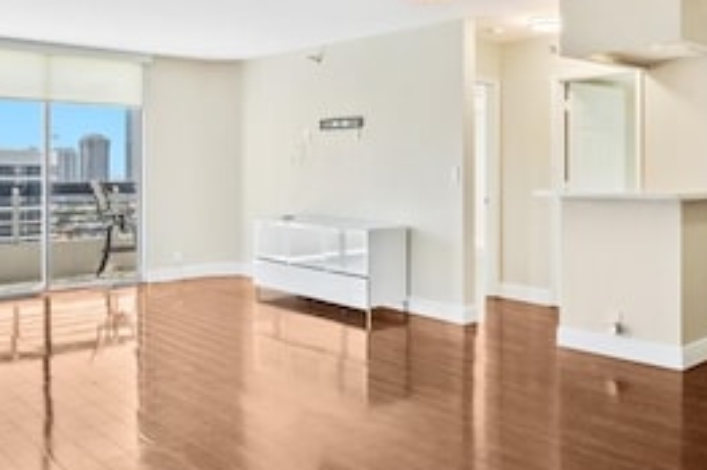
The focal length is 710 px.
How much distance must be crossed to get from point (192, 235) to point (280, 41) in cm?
281

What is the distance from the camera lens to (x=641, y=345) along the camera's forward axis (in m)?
4.63

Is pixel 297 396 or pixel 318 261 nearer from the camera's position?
pixel 297 396

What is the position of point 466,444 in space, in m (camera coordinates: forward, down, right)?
(3.46, 1.00, 0.57)

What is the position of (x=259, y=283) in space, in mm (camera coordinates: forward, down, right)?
(7688, 461, -860)

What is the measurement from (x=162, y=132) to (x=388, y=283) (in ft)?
12.3

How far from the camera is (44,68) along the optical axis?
8.16 meters

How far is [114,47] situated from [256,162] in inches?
77.3

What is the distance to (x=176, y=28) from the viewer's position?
700 centimetres

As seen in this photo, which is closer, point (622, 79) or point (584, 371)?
point (584, 371)

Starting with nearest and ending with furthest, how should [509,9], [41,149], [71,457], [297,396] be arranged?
[71,457], [297,396], [509,9], [41,149]

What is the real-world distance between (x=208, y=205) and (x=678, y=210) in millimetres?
6183

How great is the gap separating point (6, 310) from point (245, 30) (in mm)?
3378

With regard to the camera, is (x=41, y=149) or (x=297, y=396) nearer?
(x=297, y=396)

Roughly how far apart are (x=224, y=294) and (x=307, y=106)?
2183 mm

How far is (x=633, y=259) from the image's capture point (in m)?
4.67

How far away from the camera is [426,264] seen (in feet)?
21.2

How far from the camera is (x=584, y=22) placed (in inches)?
189

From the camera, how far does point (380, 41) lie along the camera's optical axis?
6.81 metres

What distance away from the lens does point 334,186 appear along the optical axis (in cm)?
763

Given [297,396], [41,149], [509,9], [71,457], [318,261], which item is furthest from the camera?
[41,149]

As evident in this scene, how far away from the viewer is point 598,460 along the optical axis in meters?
3.15

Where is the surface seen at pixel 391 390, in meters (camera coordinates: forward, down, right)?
(4.37, 0.91, 0.27)
